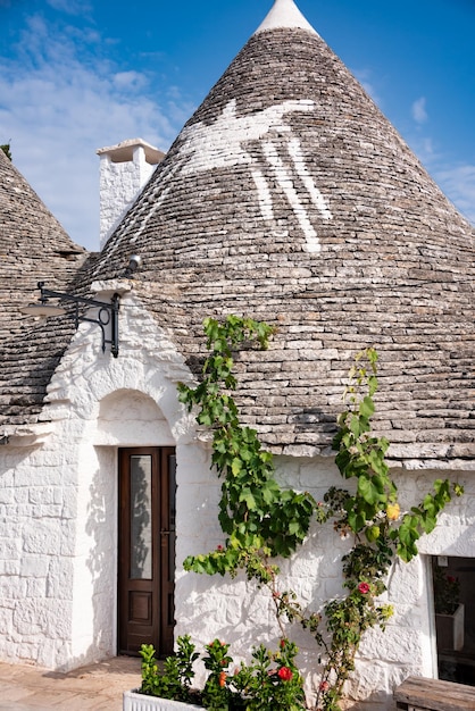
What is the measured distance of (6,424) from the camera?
6617 millimetres

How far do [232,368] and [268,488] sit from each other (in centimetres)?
126

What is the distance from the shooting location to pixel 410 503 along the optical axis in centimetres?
510

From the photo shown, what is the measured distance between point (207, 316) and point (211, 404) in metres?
1.43

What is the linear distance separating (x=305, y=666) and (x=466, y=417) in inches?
88.9

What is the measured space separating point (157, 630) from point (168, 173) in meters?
5.82

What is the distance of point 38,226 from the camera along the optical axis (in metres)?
11.7

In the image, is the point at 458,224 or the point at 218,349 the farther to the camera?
the point at 458,224

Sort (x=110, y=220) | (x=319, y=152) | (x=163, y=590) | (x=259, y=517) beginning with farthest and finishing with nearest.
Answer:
1. (x=110, y=220)
2. (x=319, y=152)
3. (x=163, y=590)
4. (x=259, y=517)

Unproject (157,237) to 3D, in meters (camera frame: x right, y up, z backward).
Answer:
(-0.98, 1.43, -8.41)

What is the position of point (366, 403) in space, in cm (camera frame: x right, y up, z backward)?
(94, -35, -505)

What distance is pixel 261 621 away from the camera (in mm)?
5430

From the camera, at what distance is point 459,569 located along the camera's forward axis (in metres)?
5.83

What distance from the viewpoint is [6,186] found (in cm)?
1202

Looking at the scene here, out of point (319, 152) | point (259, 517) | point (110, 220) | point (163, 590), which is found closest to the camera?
point (259, 517)

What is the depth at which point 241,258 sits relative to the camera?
7.53 metres

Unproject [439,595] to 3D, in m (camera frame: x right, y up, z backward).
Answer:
(1.67, -1.99, -5.71)

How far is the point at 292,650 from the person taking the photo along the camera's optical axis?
4891 millimetres

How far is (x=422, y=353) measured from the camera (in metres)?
6.02

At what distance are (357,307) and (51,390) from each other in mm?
3068

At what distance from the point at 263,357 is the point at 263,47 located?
19.7 ft

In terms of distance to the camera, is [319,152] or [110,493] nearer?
[110,493]

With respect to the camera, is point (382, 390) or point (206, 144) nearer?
point (382, 390)
